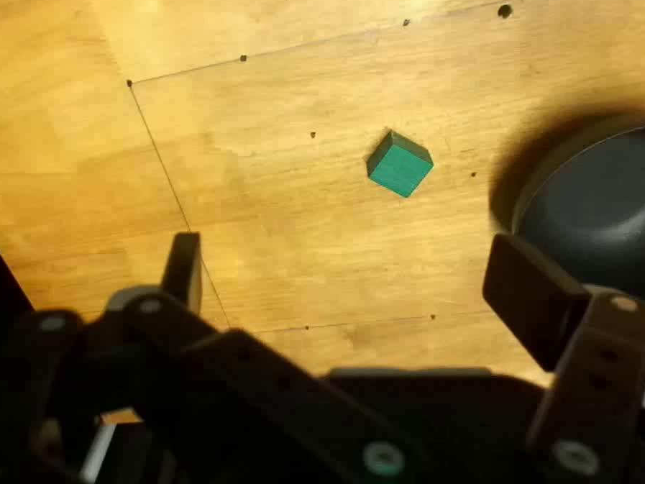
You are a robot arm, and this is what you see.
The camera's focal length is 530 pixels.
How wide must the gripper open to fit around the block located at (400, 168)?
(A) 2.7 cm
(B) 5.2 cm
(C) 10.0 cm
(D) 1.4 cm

(B) 5.2 cm

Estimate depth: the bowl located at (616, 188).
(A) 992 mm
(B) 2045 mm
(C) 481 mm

(C) 481 mm

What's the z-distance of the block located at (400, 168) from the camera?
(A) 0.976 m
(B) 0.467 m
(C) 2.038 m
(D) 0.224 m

(B) 0.467 m

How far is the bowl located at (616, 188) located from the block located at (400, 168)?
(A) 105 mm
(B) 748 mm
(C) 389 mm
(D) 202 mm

(D) 202 mm

